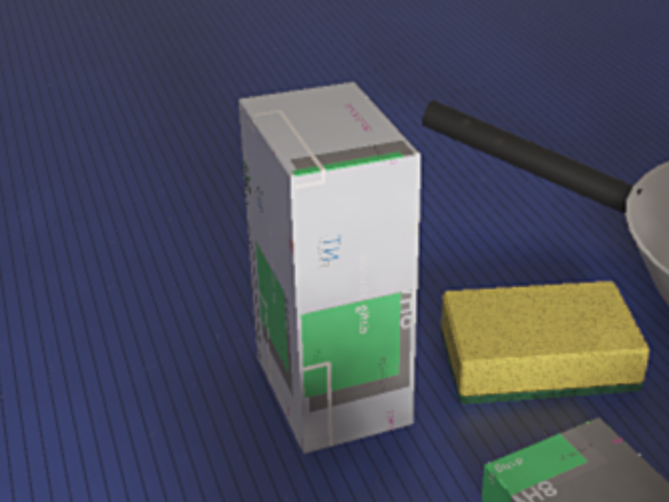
(1) How far is the box @ [585, 500] to the spot at pixel [483, 384]?
Solution: Roughly 4 inches
(2) Looking at this photo, what's the depth of the sponge @ [541, 342]?
Solution: Roughly 24 inches
(3) As seen in the photo, which lies farther from the camera: the spot at pixel [57, 460] or the spot at pixel [318, 221]?
Solution: The spot at pixel [57, 460]
(4) Checking: how far is the box @ [585, 500] from my camera right now?
Solution: Roughly 20 inches
(5) How do the spot at pixel [61, 61] and the spot at pixel [230, 304] compare, which is closer to the camera?
Solution: The spot at pixel [230, 304]
(6) Tell me the distance from the viewpoint to the spot at pixel [127, 19].
Solution: Roughly 45 inches
